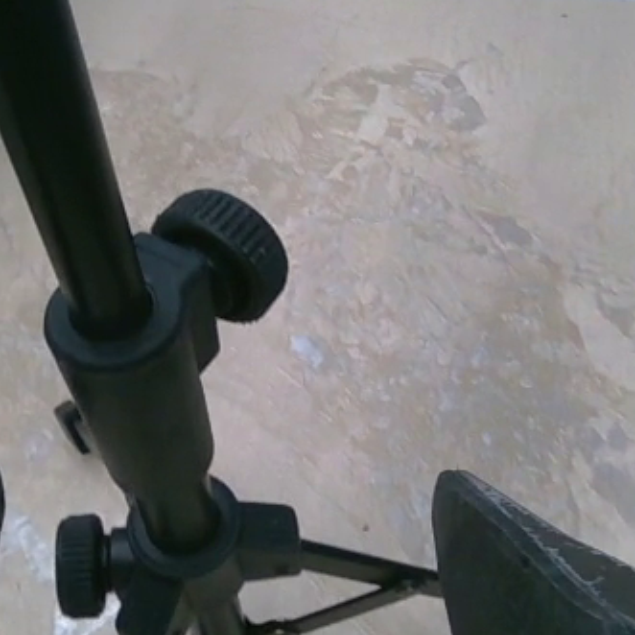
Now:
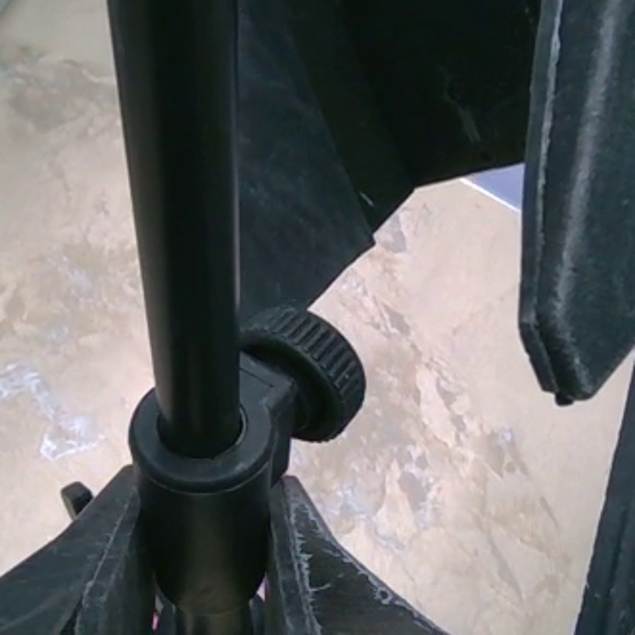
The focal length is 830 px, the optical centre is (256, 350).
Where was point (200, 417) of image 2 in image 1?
on the gripper
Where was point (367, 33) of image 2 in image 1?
moved
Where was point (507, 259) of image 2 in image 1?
[634, 73]
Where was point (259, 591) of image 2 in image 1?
on the gripper
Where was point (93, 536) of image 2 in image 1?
on the gripper
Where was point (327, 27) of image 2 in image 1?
moved
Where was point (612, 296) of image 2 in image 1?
moved
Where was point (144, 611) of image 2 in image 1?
on the gripper
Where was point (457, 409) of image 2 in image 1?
out of view
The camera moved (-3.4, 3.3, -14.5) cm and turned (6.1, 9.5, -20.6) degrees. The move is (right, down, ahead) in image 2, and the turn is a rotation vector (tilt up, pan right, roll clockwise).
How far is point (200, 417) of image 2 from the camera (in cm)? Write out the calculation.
Match in image 1: it moves with the camera, so can't triangulate
Depth by eye ~ 9.8 cm
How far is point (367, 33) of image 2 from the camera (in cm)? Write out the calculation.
Match in image 1: it moved, so can't triangulate
Depth by eye ~ 17.2 cm
